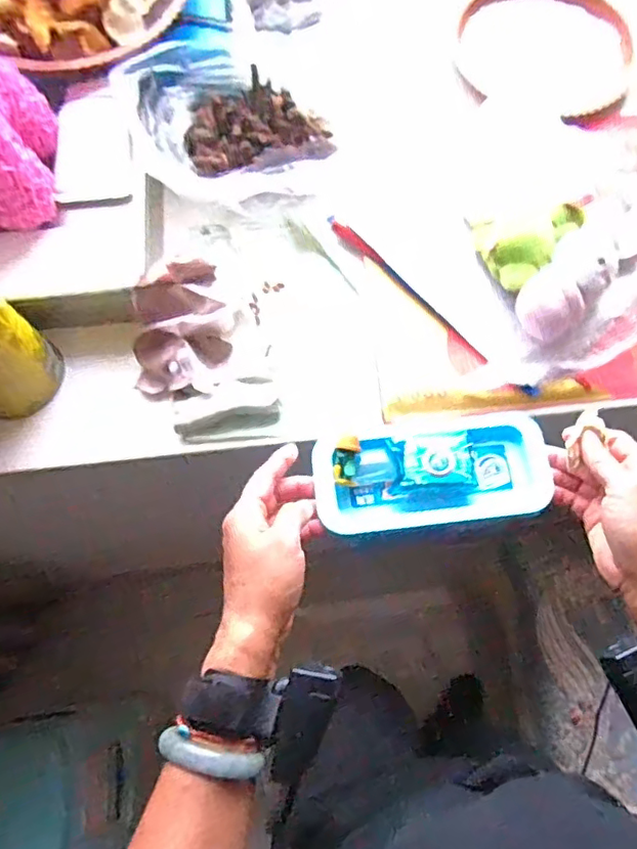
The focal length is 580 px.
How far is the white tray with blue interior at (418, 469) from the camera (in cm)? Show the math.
Edge pixels: (313, 488), (548, 459)
Physical span ≈ 18.4 cm
Span in pixels = √((548 - 313)² + (488 - 459)²) = 237 px
Depth = focal length × physical span / span in pixels = 580 × 18.4 / 237 = 45.0 cm
